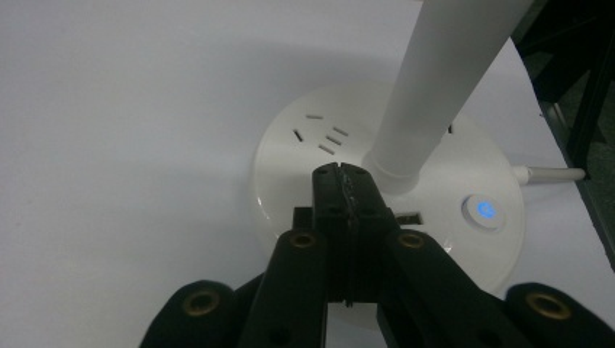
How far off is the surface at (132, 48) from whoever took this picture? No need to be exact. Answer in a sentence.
The surface at (132, 48) appears at a camera distance of 21 centimetres.
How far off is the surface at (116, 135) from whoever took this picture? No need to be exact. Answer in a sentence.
The surface at (116, 135) appears at a camera distance of 17 centimetres.
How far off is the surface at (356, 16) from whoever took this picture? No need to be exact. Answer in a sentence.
The surface at (356, 16) appears at a camera distance of 25 centimetres.
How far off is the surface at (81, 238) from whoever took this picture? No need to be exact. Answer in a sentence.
The surface at (81, 238) appears at a camera distance of 14 centimetres.
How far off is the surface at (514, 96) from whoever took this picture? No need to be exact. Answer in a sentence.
The surface at (514, 96) appears at a camera distance of 22 centimetres.
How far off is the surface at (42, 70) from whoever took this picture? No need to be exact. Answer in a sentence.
The surface at (42, 70) appears at a camera distance of 19 centimetres.
